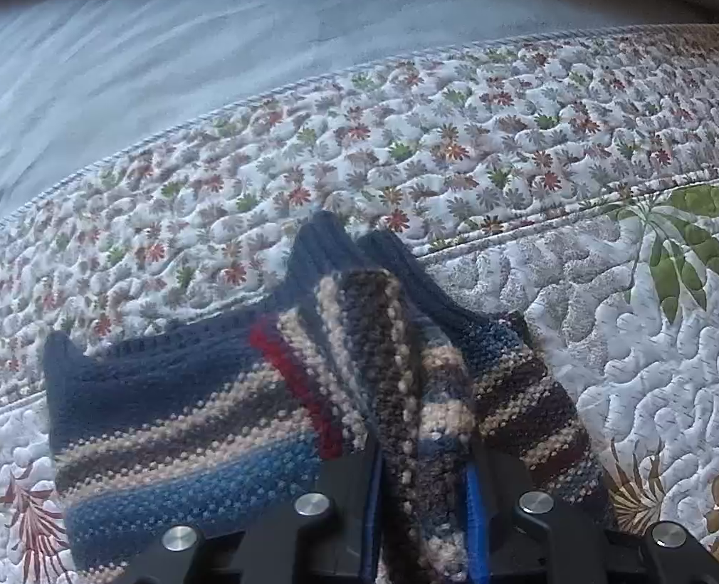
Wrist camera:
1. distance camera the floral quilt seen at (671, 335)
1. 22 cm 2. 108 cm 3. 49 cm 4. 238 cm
1. 22 cm
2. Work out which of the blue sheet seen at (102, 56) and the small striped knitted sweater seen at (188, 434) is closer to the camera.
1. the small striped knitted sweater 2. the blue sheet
1. the small striped knitted sweater
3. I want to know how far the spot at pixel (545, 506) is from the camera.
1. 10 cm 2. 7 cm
2. 7 cm
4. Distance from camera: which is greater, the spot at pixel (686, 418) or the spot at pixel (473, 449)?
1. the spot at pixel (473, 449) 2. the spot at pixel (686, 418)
2. the spot at pixel (686, 418)
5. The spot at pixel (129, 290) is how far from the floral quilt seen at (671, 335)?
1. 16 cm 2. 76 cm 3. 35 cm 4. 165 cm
3. 35 cm
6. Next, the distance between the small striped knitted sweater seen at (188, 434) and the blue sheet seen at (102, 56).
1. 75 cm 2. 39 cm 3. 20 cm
2. 39 cm
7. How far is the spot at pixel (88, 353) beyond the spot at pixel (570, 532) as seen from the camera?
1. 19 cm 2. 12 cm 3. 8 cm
1. 19 cm
